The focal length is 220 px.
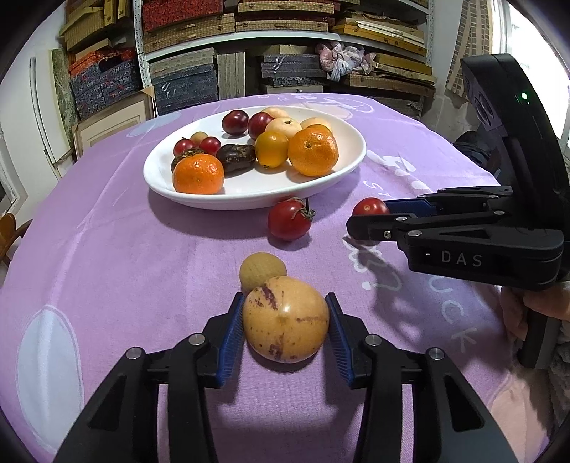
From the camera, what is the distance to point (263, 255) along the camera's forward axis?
13.2 cm

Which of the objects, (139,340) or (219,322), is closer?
(219,322)

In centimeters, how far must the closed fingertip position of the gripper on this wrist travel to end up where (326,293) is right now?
2.8

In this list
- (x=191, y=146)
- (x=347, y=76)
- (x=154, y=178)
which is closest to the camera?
(x=154, y=178)

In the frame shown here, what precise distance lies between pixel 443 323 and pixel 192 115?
0.60 m

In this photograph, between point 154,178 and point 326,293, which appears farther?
point 154,178

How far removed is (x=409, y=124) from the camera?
1.353ft

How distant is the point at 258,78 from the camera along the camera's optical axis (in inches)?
43.54

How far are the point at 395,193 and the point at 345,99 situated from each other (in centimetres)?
49.5

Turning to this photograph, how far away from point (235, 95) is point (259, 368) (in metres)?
1.41

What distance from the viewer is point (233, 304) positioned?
0.11 meters

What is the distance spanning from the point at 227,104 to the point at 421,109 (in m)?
1.62

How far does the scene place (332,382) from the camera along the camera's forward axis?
102mm

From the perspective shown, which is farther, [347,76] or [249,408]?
[347,76]

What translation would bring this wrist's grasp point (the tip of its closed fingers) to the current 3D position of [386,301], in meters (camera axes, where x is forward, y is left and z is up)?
(0.003, -0.068, -0.005)

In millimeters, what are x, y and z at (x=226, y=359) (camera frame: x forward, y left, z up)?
(72, 23, -44)

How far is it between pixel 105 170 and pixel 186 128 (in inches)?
7.55

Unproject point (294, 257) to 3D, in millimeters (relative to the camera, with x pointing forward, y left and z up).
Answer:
(160, -5, -11)

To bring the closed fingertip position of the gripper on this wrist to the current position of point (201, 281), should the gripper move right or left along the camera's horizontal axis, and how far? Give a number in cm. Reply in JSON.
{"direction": "left", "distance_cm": 6.0}

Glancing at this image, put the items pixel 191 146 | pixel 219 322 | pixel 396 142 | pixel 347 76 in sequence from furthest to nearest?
pixel 347 76, pixel 396 142, pixel 191 146, pixel 219 322

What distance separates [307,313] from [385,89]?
1.50 m

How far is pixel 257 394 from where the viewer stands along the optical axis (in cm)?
9.8

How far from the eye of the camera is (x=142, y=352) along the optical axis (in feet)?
0.21

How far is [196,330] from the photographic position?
4.78 inches

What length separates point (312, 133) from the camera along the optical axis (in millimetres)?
183

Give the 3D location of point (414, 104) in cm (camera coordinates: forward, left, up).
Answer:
(114.6, -91.6, 98.7)

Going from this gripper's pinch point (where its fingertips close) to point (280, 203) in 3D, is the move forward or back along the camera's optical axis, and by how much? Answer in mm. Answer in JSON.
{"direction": "forward", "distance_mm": 22}
